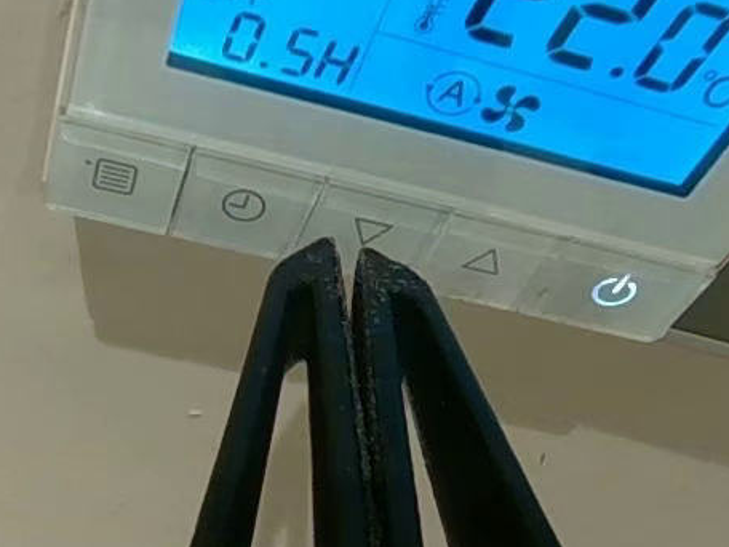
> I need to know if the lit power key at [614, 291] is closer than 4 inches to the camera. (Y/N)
N
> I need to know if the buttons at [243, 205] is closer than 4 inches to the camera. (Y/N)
N
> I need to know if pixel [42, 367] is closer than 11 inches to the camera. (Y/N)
Y
